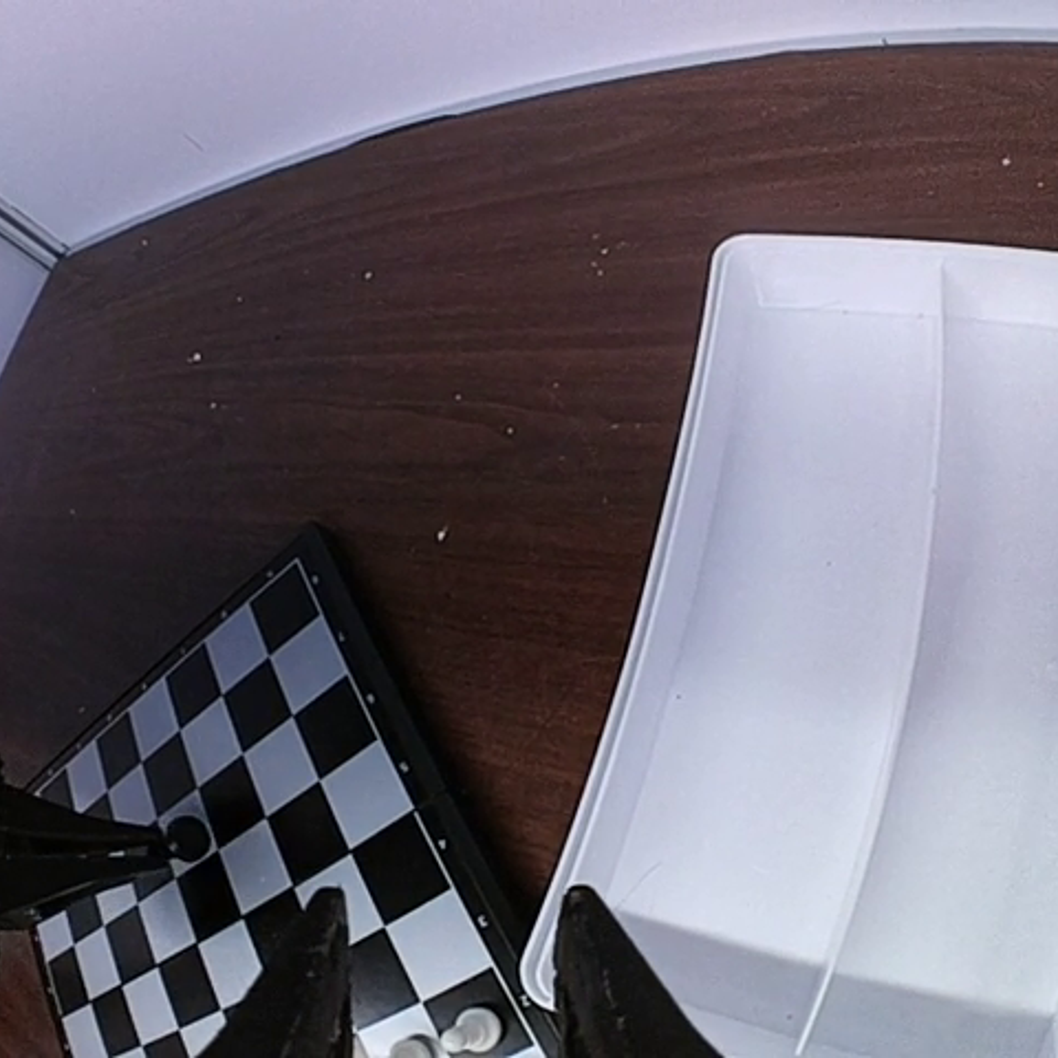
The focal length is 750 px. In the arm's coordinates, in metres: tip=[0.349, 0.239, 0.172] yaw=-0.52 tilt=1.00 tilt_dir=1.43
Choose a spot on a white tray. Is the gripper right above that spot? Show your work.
White tray: at (854, 825)
Where the gripper would land: (696, 884)
Offset right in the image ≈ 0.052 m
Offset up in the image ≈ 0.011 m
Image right, in the arm's axes = (cos(yaw), sin(yaw)) = (cos(-0.52), sin(-0.52)) = (0.868, -0.497)
Image up, in the arm's axes = (-sin(yaw), cos(yaw)) = (0.497, 0.868)
Move = offset right · image right + offset up · image up = 0.052 · (0.868, -0.497) + 0.011 · (0.497, 0.868) = (0.051, -0.016) m
Target = tip + move = (0.349, 0.239) + (0.051, -0.016) = (0.400, 0.223) m
Distance to move = √(0.051² + (-0.016)²) = 0.053 m
Lined up (within 0.02 m)? 0.053 ≥ 0.02, so no
